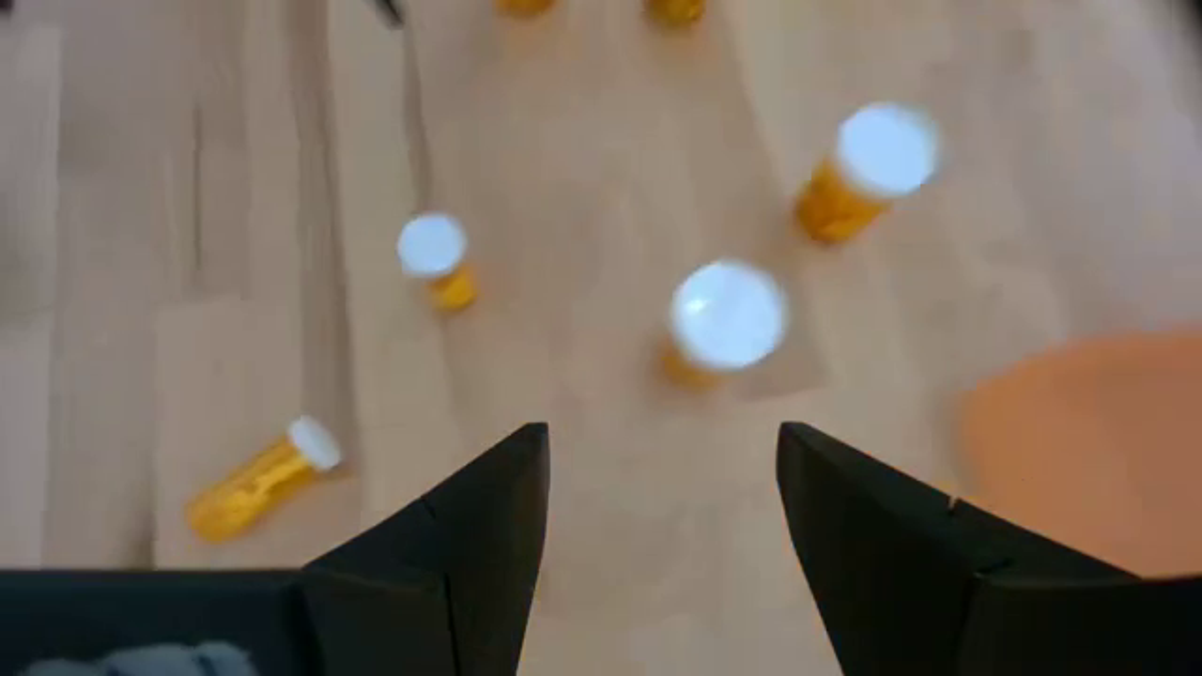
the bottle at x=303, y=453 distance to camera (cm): 26.4
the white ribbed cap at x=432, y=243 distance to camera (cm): 25.2
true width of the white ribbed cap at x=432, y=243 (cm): 2.7
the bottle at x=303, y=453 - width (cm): 2.1
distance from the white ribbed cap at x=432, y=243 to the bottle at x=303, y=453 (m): 0.108
